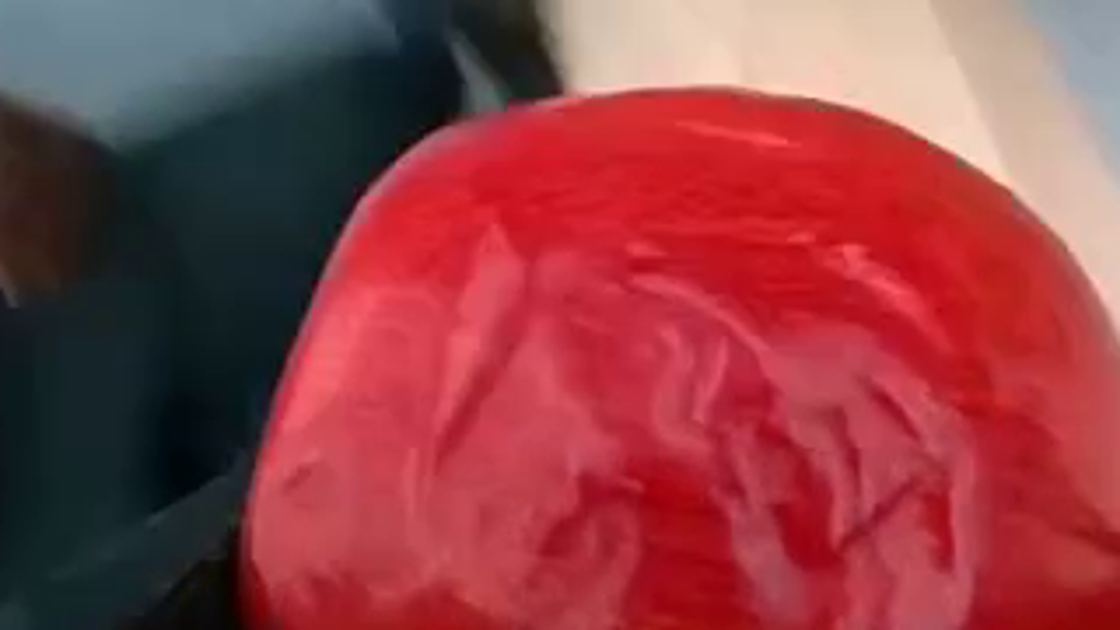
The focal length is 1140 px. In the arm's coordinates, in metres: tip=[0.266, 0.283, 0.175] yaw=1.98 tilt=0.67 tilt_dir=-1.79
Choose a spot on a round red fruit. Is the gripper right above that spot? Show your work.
Round red fruit: pixel (708, 488)
Where the gripper would land: (669, 491)
Offset right in the image ~ 0.019 m
Offset up in the image ~ 0.007 m
Image right, in the arm's axes = (cos(yaw), sin(yaw)) = (cos(1.98), sin(1.98)) = (-0.398, 0.917)
Image up, in the arm's axes = (-sin(yaw), cos(yaw)) = (-0.917, -0.398)
Move = offset right * image right + offset up * image up = 0.019 * (-0.398, 0.917) + 0.007 * (-0.917, -0.398) = (-0.014, 0.015) m
Target = tip + move = (0.266, 0.283) + (-0.014, 0.015) = (0.252, 0.298) m
Length of the move = sqrt((-0.014)**2 + 0.015**2) = 0.021 m
Lined up (within 0.02 m)? 0.021 >= 0.02, so no
